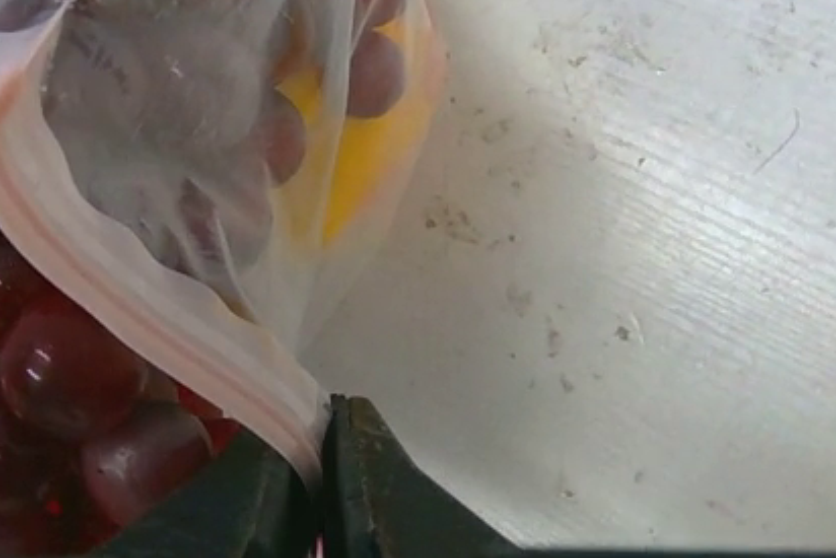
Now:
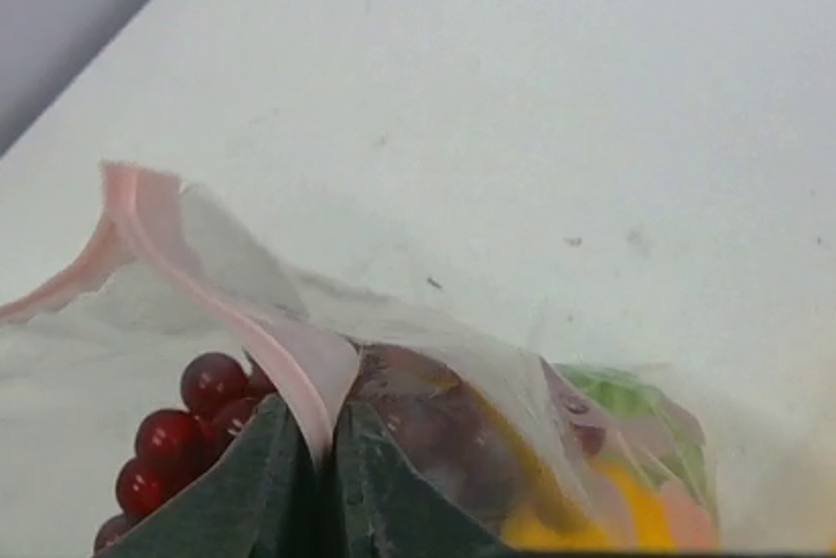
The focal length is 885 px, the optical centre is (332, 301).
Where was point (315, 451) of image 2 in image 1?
moved
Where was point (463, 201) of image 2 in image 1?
out of view
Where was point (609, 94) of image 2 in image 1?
out of view
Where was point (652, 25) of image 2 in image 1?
out of view
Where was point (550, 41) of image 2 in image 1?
out of view
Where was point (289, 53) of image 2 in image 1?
out of view
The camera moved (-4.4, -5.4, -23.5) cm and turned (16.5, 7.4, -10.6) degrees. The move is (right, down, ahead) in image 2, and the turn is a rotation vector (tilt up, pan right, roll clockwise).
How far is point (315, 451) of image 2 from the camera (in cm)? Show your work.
Match in image 1: it moved, so can't triangulate
Estimated depth: about 12.0 cm
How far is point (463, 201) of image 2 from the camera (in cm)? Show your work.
Match in image 1: out of view, so can't triangulate
Estimated depth: about 59.5 cm
